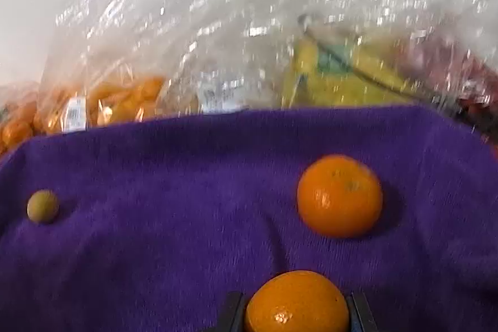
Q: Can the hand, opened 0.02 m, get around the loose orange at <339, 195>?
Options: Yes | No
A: No
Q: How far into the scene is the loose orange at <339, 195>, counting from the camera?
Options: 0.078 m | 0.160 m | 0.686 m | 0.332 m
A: 0.160 m
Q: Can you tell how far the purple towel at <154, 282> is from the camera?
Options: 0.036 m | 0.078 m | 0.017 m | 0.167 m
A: 0.167 m
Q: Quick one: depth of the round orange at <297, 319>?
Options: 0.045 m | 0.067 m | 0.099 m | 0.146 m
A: 0.099 m
